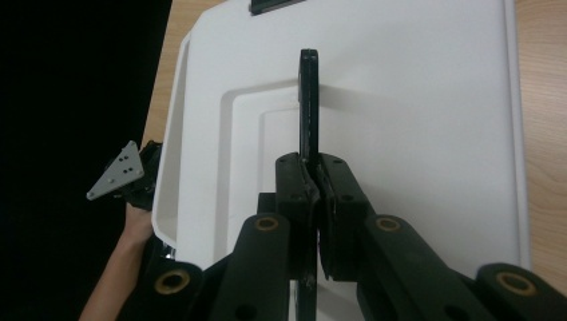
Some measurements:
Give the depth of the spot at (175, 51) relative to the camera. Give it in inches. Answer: 21.4in
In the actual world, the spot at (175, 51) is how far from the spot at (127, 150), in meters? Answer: 0.239m
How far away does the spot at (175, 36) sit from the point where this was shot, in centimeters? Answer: 54.4cm
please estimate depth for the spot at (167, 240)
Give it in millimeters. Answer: 325mm
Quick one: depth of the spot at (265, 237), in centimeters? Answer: 6.7cm
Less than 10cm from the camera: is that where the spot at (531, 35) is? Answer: no
